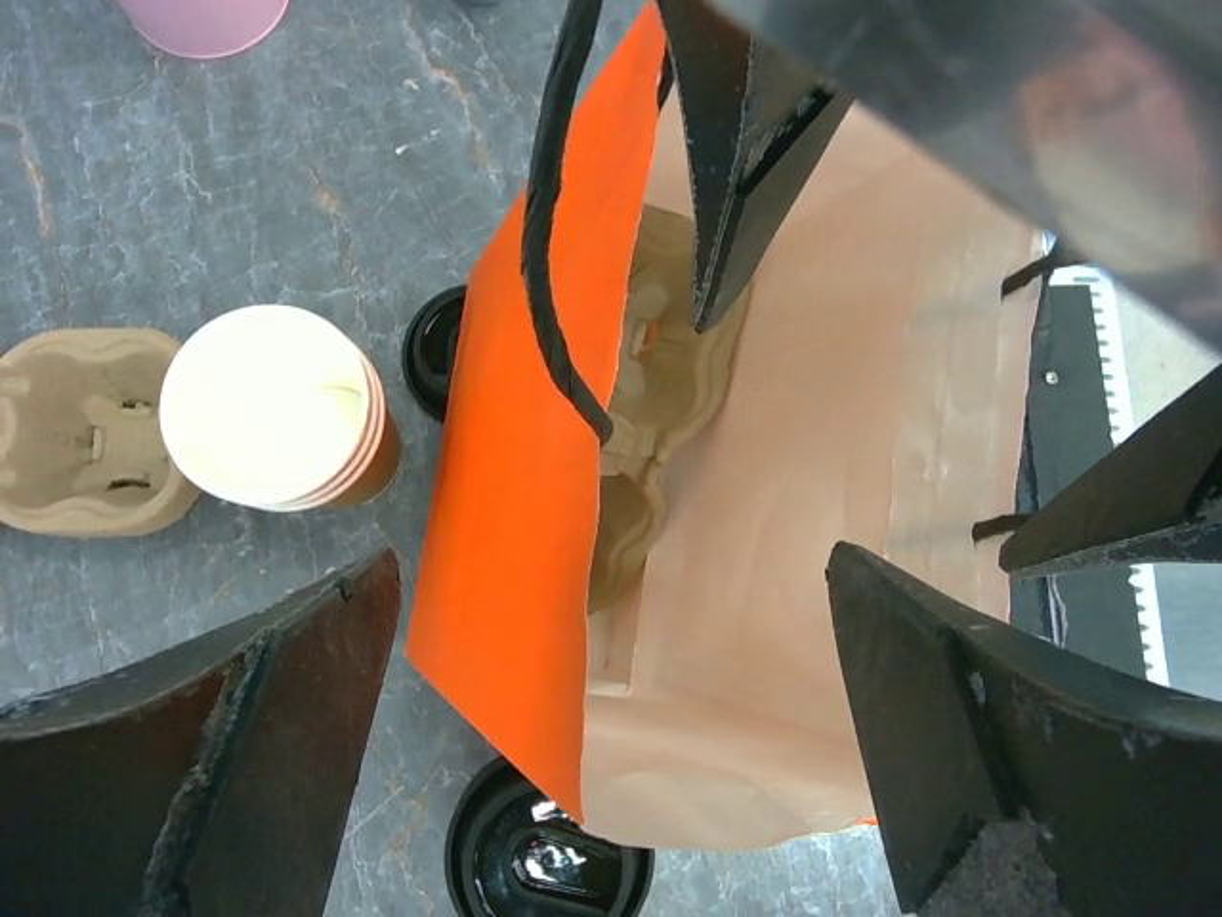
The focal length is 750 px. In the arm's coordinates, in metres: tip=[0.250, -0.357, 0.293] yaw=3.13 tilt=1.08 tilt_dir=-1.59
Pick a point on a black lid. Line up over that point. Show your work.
Black lid: at (520, 858)
Where the gripper would land: (619, 590)
Error right in the image ≈ -0.041 m
Error up in the image ≈ -0.108 m
Image right, in the arm's axes = (cos(yaw), sin(yaw)) = (cos(3.13), sin(3.13)) = (-1.000, 0.012)
Image up, in the arm's axes = (-sin(yaw), cos(yaw)) = (-0.012, -1.000)
Move = error right × image right + error up × image up = -0.041 × (-1.000, 0.012) + (-0.108) × (-0.012, -1.000) = (0.042, 0.108) m
Goal = tip + move = (0.250, -0.357) + (0.042, 0.108) = (0.292, -0.249) m
Length of the move = √(0.042² + 0.108²) = 0.116 m
Lined up already (within 0.02 m)? 0.116 ≥ 0.02, so no
